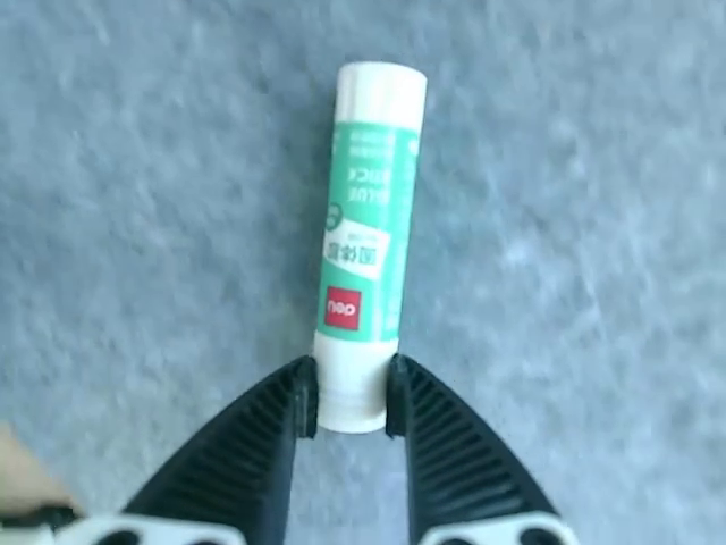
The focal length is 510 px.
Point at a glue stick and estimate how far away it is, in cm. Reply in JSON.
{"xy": [381, 95], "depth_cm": 10.3}
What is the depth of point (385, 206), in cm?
11.0
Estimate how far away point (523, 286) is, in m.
0.133
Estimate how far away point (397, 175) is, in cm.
10.8
